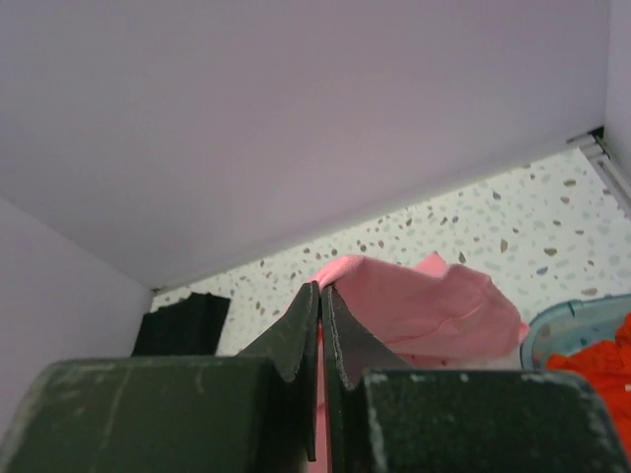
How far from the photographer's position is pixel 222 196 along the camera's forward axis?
0.851 m

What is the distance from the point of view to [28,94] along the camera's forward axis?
25.74 inches

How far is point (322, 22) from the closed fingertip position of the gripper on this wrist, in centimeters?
54.7

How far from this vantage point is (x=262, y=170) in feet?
2.612

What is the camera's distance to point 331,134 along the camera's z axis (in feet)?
2.398

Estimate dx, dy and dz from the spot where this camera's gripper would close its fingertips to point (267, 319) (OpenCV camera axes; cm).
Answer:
(-12.2, 15.2, 70.7)

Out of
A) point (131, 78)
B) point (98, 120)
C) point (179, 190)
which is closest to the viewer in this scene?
point (131, 78)

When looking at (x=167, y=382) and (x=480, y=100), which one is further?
(x=480, y=100)

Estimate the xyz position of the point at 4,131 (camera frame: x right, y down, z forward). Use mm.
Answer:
(-593, -207, 712)

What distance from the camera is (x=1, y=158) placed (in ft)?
2.501

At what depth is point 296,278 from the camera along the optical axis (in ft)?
2.903

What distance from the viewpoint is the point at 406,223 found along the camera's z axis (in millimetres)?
820

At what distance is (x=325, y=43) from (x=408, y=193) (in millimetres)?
369

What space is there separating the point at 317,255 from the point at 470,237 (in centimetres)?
33.4

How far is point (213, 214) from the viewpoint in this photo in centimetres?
89.4

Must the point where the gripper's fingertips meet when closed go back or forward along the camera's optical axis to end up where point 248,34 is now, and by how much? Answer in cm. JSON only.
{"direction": "forward", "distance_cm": 43.5}

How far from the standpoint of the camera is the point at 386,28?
1.909ft

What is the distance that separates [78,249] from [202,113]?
56.8 centimetres

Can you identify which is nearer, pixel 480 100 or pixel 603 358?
pixel 603 358

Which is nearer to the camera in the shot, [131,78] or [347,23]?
[347,23]

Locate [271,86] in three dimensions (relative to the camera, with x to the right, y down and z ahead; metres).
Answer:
(-0.087, -0.264, 0.651)

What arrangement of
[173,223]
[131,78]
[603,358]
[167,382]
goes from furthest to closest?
[173,223] > [131,78] > [603,358] > [167,382]

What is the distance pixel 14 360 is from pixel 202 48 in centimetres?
73.1

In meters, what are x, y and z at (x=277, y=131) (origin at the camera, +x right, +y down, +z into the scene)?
(-0.085, -0.207, 0.722)

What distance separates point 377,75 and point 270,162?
0.872 ft

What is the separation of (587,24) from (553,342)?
481mm

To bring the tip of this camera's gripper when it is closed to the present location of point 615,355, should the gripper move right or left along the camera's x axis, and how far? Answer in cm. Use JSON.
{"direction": "right", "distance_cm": 37.2}
